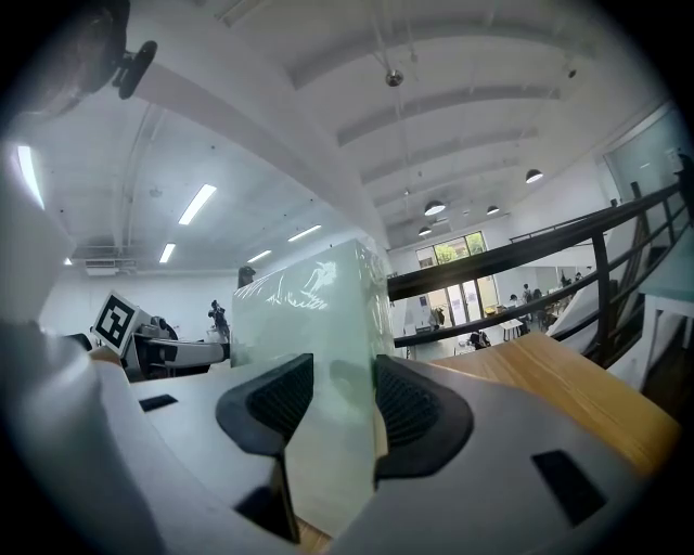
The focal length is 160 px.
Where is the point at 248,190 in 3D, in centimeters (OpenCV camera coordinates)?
(-227.4, -202.3, 332.0)

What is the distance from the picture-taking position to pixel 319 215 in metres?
5.660

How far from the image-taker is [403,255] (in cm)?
751.9

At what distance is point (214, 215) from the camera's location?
361.9 cm

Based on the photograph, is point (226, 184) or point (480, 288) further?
point (480, 288)

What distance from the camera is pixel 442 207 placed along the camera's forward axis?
3306 mm

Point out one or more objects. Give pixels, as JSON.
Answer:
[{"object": "box", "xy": [316, 315]}]

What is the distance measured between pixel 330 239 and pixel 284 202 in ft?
7.522

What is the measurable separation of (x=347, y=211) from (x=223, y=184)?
9.167ft

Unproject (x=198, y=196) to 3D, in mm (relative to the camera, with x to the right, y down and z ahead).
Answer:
(-2172, -1173, 1825)

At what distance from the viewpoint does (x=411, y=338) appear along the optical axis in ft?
1.901

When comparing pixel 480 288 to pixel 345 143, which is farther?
pixel 480 288

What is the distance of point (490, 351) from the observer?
355mm

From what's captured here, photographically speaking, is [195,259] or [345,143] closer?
[345,143]

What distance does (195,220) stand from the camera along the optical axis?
3.434m

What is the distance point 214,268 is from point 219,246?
35.94 inches

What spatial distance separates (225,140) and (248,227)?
3.396 meters

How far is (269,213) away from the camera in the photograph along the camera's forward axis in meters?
4.611
